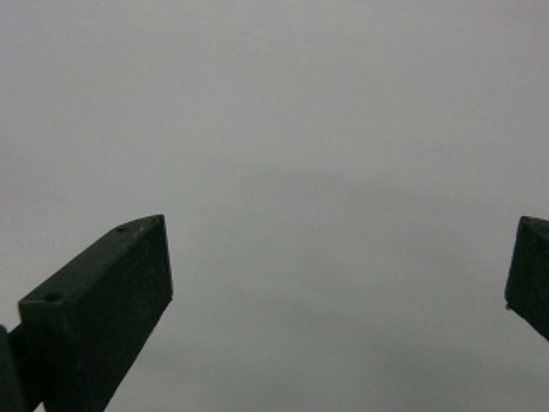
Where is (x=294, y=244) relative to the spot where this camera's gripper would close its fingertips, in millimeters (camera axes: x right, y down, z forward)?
(-10, 9, 41)

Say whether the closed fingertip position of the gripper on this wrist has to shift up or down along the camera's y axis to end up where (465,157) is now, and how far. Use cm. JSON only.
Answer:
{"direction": "up", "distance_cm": 3.1}

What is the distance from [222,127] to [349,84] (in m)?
0.083

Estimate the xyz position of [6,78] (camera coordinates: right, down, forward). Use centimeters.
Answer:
(-15.7, -7.5, 23.1)

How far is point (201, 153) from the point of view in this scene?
0.613 ft

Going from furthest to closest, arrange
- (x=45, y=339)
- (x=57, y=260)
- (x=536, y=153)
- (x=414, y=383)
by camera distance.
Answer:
1. (x=536, y=153)
2. (x=57, y=260)
3. (x=414, y=383)
4. (x=45, y=339)

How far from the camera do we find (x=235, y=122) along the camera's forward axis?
0.202m

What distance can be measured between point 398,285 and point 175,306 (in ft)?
0.271

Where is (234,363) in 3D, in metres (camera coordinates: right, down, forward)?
(-0.013, 0.052, 0.124)

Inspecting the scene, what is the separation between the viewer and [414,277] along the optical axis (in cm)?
14.1

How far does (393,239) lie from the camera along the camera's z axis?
6.00 inches

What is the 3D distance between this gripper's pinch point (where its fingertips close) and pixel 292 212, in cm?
5.3

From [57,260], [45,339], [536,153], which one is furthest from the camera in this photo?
[536,153]

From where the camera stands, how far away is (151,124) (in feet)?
0.662

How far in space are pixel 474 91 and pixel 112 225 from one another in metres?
0.212

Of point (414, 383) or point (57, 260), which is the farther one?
point (57, 260)

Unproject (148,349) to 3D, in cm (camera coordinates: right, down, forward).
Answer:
(-4.1, 4.7, 12.7)

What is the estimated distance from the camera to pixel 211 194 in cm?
17.0

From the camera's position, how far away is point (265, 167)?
180 millimetres

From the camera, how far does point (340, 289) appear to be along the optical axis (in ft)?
0.455

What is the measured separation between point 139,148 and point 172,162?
2.0 cm

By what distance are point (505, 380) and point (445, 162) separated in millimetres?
102

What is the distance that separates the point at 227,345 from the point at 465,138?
15.8 cm

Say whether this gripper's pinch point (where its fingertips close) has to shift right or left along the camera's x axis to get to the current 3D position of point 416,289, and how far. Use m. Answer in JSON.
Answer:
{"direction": "right", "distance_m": 0.036}

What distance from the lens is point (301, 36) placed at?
0.261 metres

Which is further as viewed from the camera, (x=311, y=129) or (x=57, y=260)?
(x=311, y=129)

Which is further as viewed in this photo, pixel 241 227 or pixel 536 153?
pixel 536 153
